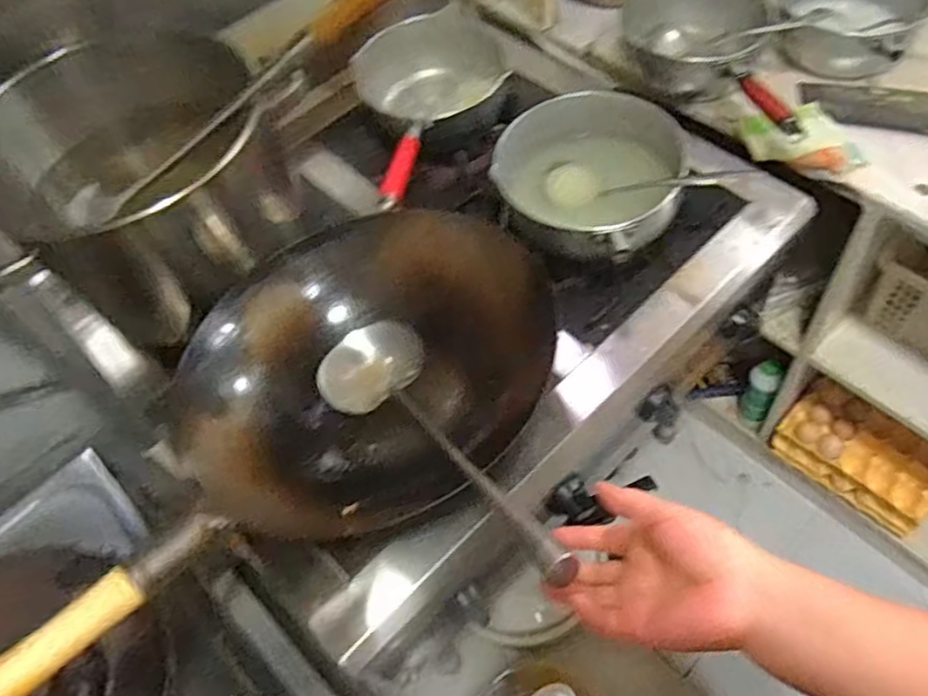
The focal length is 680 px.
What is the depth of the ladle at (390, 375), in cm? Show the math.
Endpoints: (322, 359), (579, 567)
True size: about 27.1 cm
Apparent size = sqrt((579 - 322)^2 + (567 - 359)^2) = 331 px
Depth = focal length * true size / apparent size = 680 * 27.1 / 331 = 55.7 cm
